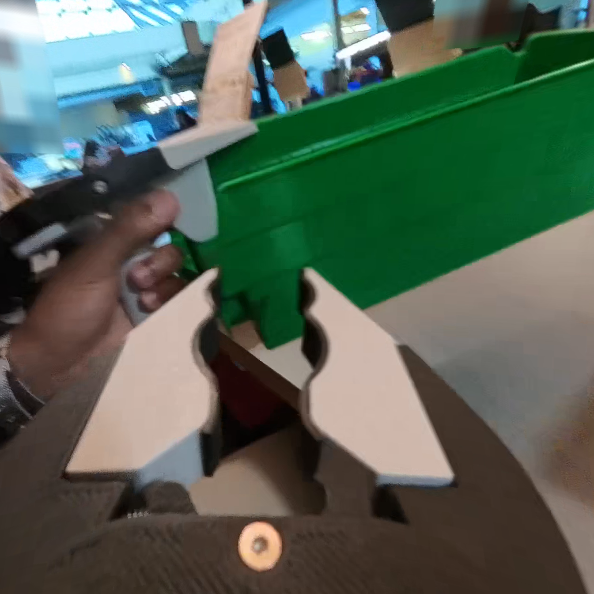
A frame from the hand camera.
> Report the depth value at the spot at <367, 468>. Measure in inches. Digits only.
2.6
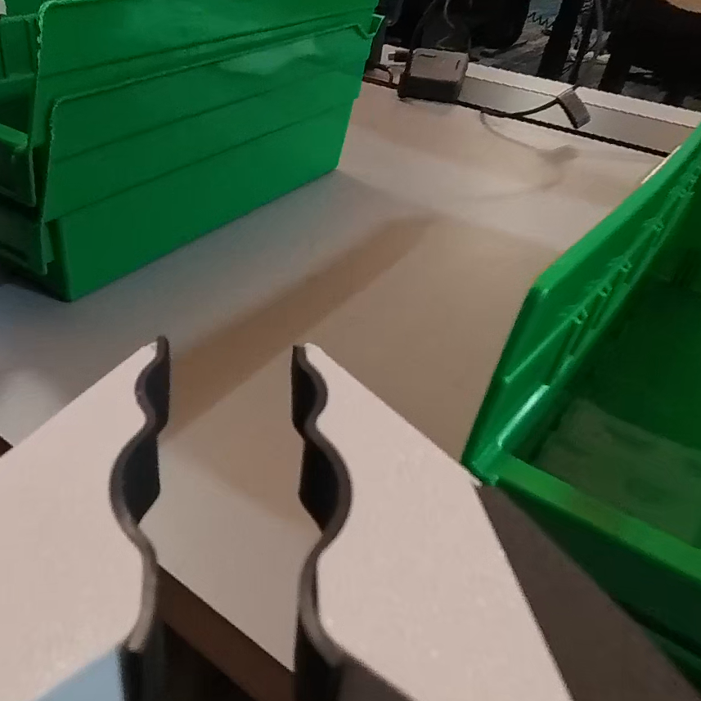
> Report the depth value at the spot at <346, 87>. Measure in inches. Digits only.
18.4
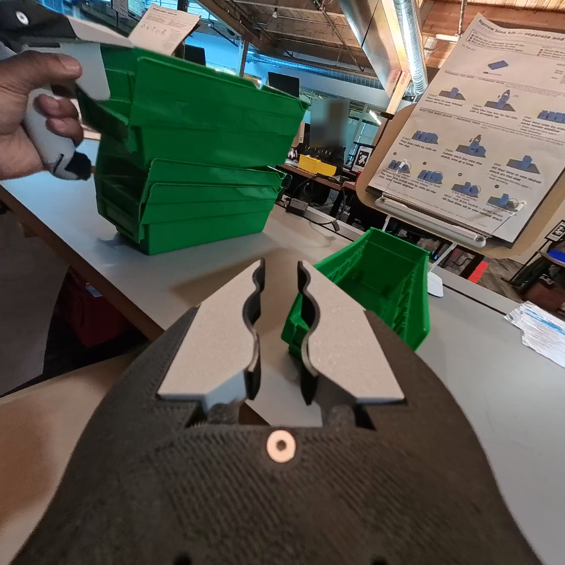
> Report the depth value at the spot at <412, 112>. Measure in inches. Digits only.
20.0
